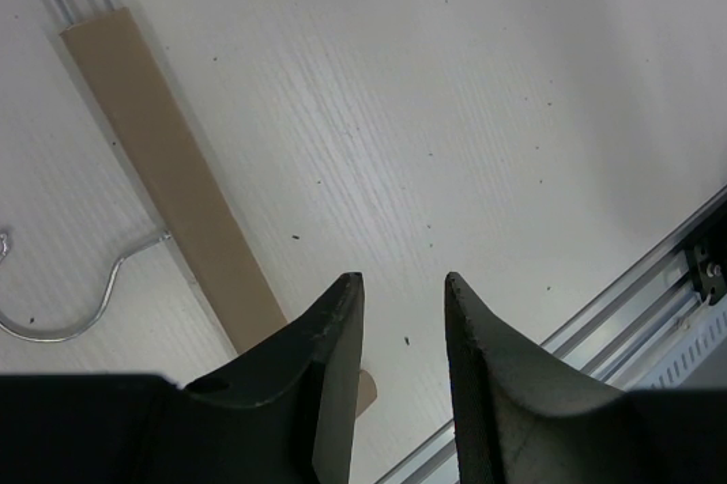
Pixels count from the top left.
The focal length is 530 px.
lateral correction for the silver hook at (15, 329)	Left
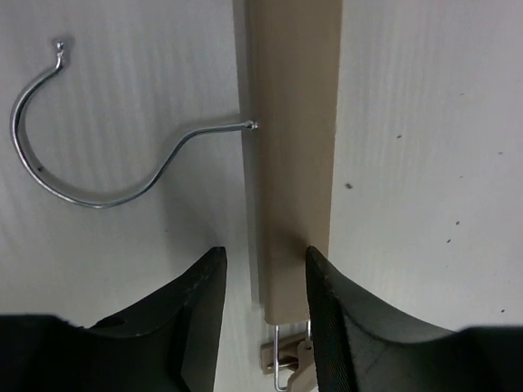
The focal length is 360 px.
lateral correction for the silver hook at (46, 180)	Left
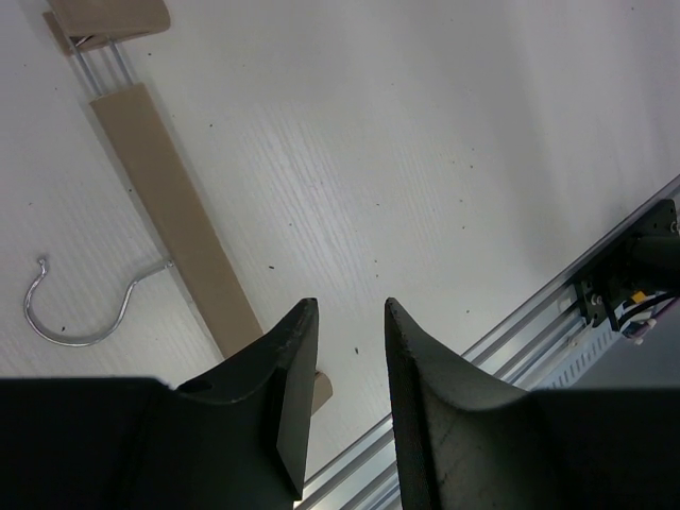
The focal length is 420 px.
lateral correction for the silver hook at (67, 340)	Left
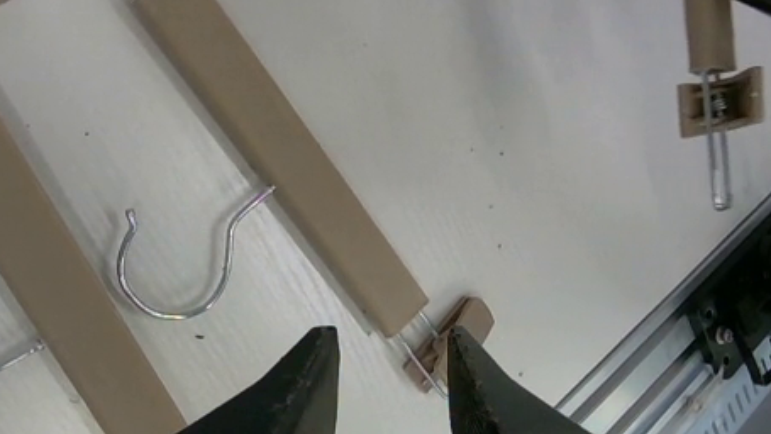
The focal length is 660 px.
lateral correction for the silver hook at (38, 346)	Left
